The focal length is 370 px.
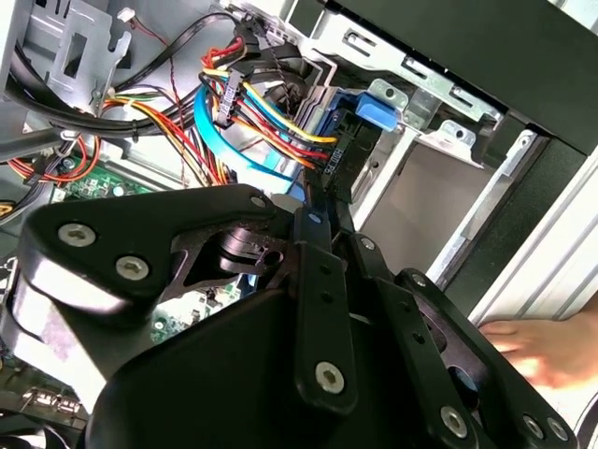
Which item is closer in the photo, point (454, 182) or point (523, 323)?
point (454, 182)

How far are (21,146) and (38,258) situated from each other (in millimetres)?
216

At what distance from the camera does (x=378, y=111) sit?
0.150 metres

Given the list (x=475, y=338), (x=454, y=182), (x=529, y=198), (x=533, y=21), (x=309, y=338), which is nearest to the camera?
(x=309, y=338)

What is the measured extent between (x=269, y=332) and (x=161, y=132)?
0.708 feet

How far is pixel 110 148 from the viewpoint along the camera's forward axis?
11.70 inches

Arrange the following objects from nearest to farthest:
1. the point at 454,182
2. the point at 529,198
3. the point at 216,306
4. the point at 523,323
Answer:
the point at 529,198, the point at 454,182, the point at 216,306, the point at 523,323

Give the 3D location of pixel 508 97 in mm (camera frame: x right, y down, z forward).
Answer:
(81, -48, 141)

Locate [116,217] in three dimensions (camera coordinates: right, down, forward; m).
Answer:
(-0.038, -0.001, 0.077)

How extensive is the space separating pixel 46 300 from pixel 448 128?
0.154 metres

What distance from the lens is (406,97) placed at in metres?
0.153

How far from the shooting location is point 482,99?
14.5 cm

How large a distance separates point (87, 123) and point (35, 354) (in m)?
0.190

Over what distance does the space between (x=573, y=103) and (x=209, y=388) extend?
0.165 metres

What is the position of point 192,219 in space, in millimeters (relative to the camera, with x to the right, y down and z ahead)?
(-25, -1, 89)

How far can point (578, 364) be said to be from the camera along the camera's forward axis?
1.146 feet

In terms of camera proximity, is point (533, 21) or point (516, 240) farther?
point (516, 240)

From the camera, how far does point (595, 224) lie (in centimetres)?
35.7

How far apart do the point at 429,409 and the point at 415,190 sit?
0.219 meters

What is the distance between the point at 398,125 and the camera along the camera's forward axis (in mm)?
166

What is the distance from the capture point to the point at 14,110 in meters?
0.212

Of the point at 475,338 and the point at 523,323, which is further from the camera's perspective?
the point at 523,323

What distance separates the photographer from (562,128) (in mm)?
146
